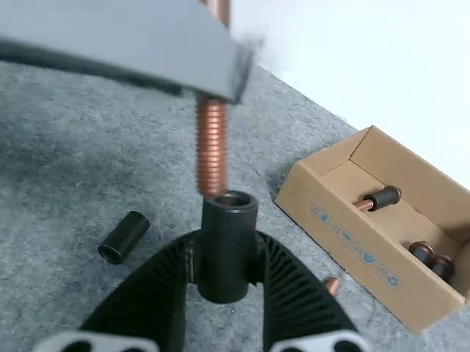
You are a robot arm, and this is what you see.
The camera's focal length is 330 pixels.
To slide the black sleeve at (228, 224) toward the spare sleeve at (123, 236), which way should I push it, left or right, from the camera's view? left
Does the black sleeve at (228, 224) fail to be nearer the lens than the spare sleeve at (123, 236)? no
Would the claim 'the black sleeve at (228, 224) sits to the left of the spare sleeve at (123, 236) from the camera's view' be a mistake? yes
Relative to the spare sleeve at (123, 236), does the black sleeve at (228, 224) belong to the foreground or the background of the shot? the foreground
